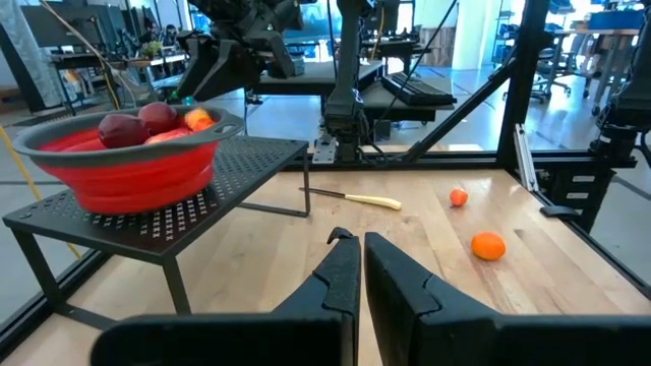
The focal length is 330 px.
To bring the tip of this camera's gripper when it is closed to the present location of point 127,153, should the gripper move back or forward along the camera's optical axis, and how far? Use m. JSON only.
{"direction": "forward", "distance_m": 0.162}

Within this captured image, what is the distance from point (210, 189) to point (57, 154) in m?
0.15

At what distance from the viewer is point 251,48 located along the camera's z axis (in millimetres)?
378

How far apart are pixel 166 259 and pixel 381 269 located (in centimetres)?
25.2

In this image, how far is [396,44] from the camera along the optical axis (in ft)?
11.56

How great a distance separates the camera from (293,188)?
2.266 feet

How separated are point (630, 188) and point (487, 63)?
3.32 metres

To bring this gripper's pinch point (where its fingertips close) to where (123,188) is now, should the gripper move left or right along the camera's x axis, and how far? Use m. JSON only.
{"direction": "left", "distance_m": 0.195}

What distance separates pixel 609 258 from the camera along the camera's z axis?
45.3 centimetres

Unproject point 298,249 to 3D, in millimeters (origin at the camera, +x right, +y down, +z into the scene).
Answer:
(-45, 95, 499)

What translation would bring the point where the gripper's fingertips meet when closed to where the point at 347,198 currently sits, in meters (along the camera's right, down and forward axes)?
(0.027, 0.005, 0.530)

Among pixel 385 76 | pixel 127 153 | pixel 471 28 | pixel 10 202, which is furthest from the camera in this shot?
pixel 471 28

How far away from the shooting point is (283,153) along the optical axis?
49.4 centimetres

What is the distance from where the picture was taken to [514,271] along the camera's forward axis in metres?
0.44

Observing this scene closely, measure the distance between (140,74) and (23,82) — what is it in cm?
176.2

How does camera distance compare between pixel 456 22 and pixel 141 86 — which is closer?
pixel 141 86

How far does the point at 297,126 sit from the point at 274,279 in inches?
114.24

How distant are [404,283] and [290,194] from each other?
23.75 inches

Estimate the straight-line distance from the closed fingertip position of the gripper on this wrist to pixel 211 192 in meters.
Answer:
0.30

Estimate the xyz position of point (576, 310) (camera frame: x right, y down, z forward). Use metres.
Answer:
(0.284, 0.142, 0.373)

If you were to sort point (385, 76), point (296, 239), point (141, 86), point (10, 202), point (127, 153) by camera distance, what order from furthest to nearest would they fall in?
1. point (141, 86)
2. point (10, 202)
3. point (385, 76)
4. point (296, 239)
5. point (127, 153)

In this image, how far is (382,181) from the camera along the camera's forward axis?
2.322ft

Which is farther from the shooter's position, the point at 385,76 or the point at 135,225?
the point at 385,76

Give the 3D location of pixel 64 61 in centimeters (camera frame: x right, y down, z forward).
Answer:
(-284.0, -134.8, 351.0)

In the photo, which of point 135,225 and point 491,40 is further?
point 491,40

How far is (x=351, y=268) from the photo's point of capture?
0.255 feet

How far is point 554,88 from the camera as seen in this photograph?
4627mm
